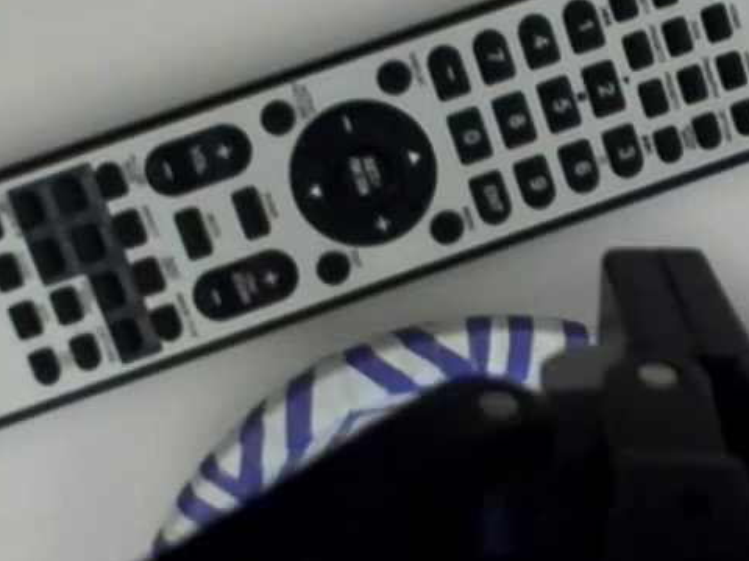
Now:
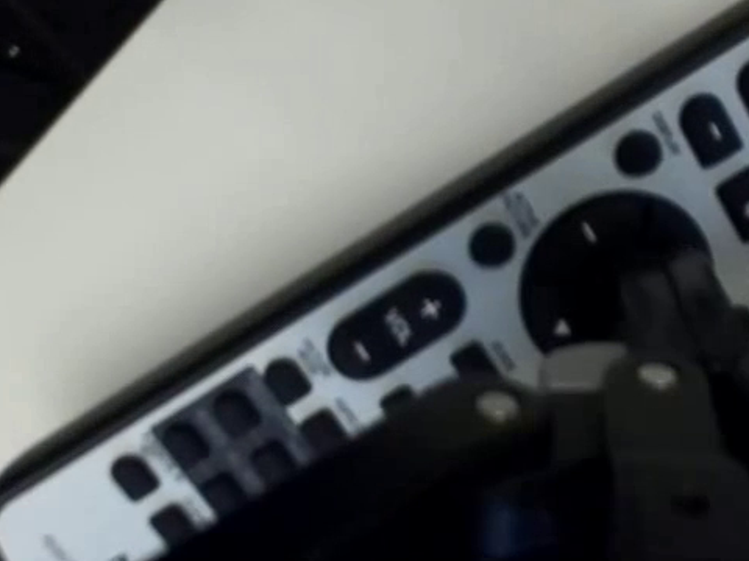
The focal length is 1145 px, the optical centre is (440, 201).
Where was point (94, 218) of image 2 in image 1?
out of view
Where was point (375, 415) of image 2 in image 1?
[169, 227]
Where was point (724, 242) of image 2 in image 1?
[449, 159]
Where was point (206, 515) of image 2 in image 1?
[32, 270]
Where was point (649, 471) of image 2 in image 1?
on the gripper
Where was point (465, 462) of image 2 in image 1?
on the gripper
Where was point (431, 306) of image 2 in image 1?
[224, 150]
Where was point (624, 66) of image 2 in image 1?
[416, 11]
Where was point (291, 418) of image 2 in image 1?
[108, 210]
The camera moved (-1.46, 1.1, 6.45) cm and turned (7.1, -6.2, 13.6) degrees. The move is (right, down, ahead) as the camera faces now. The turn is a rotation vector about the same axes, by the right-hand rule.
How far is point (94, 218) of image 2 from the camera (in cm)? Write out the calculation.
In image 1: out of view, so can't triangulate
Depth by eye ≈ 18.9 cm
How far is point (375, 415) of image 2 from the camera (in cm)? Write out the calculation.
In image 1: (169, 227)
Lens distortion: small
Without the rotation = (169, 227) rotated by (-7.1, 6.2, -13.6) degrees = (324, 415)
Disparity in x = 324 - 375 = -51 px
Pixels from centre = 324 - 440 = -116 px
Depth = (focal length × move right - pixels from centre × move ahead) / disparity = (1145 × (-1.46) - (-116) × 6.45) / (-51) = (-1671.7 - (-748.2)) / (-51) = -923.5 / (-51) = 18.1 cm
